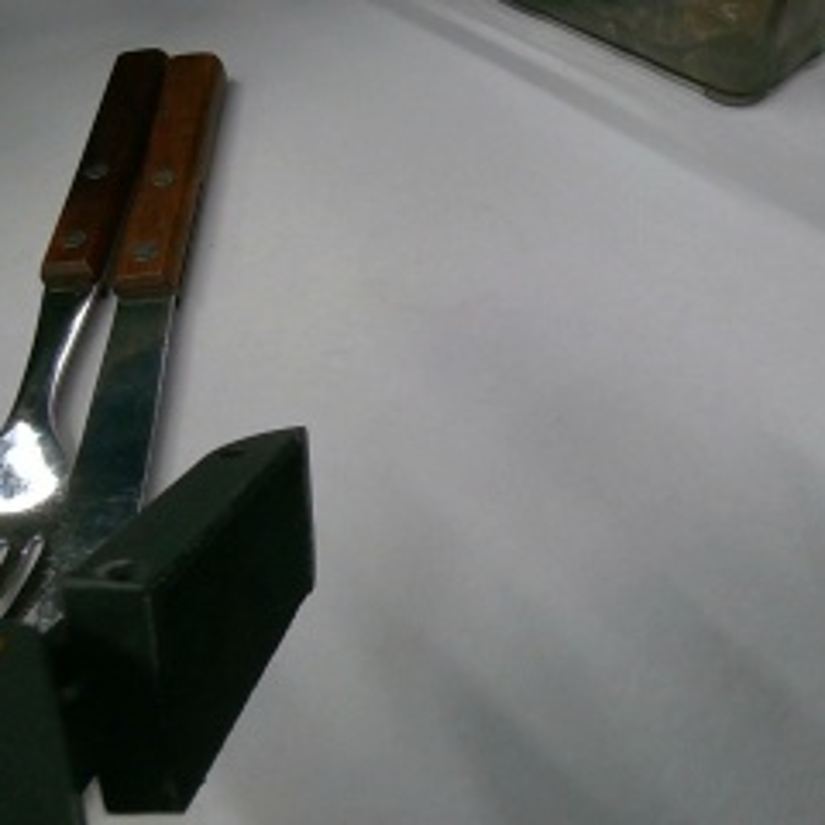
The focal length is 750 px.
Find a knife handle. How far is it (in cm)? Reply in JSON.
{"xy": [194, 87], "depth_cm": 21.2}
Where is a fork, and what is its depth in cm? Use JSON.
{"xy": [12, 493], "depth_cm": 14.5}
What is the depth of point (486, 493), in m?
0.14
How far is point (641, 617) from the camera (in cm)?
12.6
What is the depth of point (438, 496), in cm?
14.2
